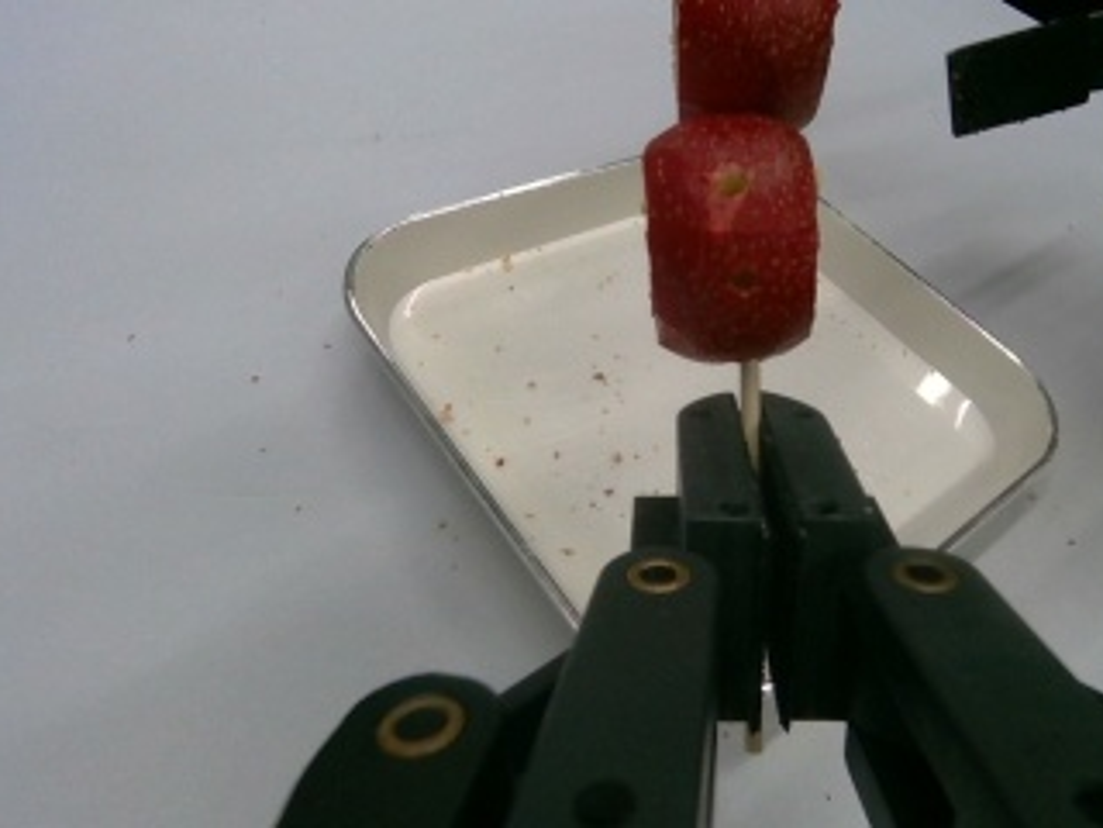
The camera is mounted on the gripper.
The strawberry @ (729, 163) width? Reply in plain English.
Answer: A grasp on the strawberry @ (729, 163) requires a jaw opening of about 0.019 m.
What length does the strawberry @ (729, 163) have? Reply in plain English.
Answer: In real life, the strawberry @ (729, 163) is about 0.028 m long.
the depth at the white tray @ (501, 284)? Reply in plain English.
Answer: From the look of it, the white tray @ (501, 284) is 0.214 m from the camera.
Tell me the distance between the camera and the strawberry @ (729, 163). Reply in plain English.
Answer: The range from the camera to the strawberry @ (729, 163) is 0.080 m.
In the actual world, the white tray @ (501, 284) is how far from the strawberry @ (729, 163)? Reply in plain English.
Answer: The distance from the white tray @ (501, 284) to the strawberry @ (729, 163) is 0.144 m.
